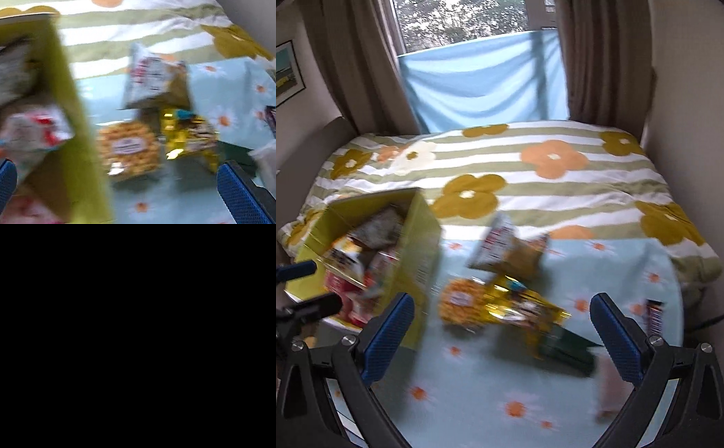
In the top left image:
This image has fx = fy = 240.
I'd like to know the distance between the point at [17, 96] and the yellow-green box at [87, 127]. A rough figure will do.
10 centimeters.
Measure the point at [39, 75] to the point at [274, 24], straight line. A rough figure will do.
96 centimeters.
So how far away from us is the point at [203, 96] in this picture? A rough figure will do.
45 centimeters.
Length of the straight line joining the point at [88, 55] and the point at [230, 14]? A rough figure will do.
81 centimeters.
depth from camera for the yellow-green box at [87, 127]
A rough figure will do.
21 centimeters.
Estimate the distance from the camera to the point at [39, 75]. A rough figure will do.
29 centimeters.
Check: the point at [230, 14] nearer than 260 centimeters to camera? Write 1 for yes and 0 for no.
1
